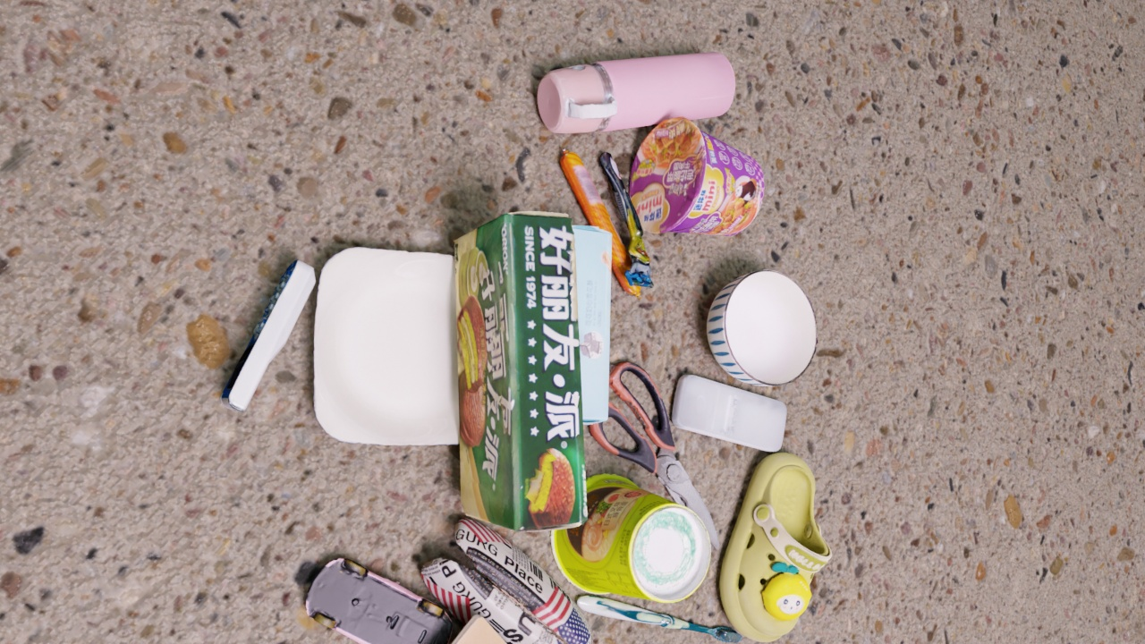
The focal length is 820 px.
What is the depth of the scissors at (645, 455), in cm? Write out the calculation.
Edges: (622, 361), (716, 549)
Physical span parallel to the image plane ≈ 20.6 cm
Apparent span = √((716 − 622)² + (549 − 361)²) = 210 px
Distance = focal length × physical span / apparent span = 820 × 20.6 / 210 = 80.4 cm
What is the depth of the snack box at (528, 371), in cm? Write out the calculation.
Edges: (516, 212), (524, 530)
Physical span parallel to the image plane ≈ 25.6 cm
Apparent span = √((524 − 516)² + (530 − 212)²) = 318 px
Distance = focal length × physical span / apparent span = 820 × 25.6 / 318 = 66.0 cm
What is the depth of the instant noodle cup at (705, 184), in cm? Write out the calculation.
Edges: (629, 179), (764, 180)
Physical span parallel to the image plane ≈ 13.3 cm
Apparent span = √((764 − 629)² + (180 − 179)²) = 135 px
Distance = focal length × physical span / apparent span = 820 × 13.3 / 135 = 80.8 cm
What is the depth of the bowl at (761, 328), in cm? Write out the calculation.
Edges: (761, 270), (761, 386)
Physical span parallel to the image plane ≈ 11.8 cm
Apparent span = 386 − 270 = 116 px
Distance = focal length × physical span / apparent span = 820 × 11.8 / 116 = 83.4 cm
